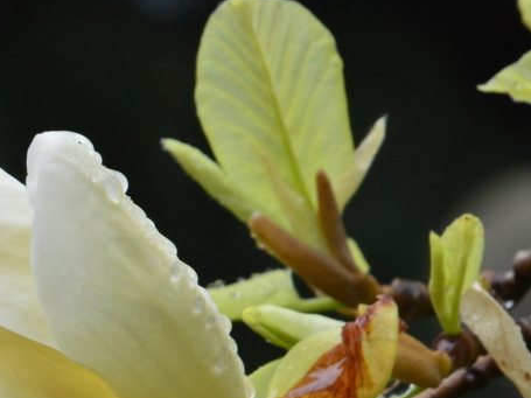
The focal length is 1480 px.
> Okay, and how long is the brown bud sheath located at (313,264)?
~2.6 cm
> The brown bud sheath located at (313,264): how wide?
~0.6 cm
